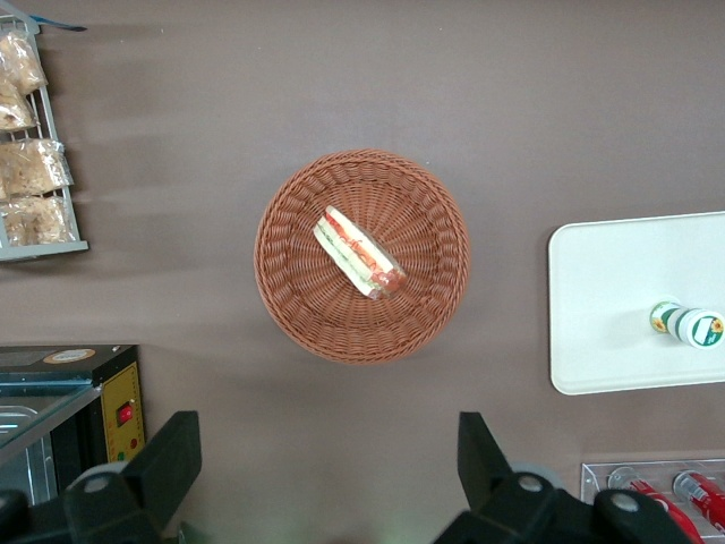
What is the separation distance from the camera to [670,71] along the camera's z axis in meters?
0.594

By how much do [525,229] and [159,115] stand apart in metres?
0.528

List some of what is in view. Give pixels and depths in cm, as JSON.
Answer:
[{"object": "tray", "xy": [612, 295], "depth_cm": 63.4}]

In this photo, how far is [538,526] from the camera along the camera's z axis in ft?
0.285

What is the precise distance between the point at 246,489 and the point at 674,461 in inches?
26.19

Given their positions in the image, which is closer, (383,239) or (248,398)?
(383,239)

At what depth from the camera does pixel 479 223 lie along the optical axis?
24.49 inches

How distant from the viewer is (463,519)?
8.6cm

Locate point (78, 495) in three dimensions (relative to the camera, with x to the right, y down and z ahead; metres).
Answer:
(-0.061, 0.046, 0.093)

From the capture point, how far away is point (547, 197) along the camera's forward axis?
614 millimetres

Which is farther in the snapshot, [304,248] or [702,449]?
[702,449]

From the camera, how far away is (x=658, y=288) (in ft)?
2.080

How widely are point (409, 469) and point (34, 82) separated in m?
0.728

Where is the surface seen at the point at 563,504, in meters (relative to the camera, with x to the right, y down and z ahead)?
(0.044, 0.051, 0.098)

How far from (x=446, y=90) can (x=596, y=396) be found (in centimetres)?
50.0

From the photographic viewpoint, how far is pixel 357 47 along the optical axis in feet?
1.910

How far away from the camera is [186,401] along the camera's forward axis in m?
0.664

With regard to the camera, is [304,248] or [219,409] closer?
[304,248]
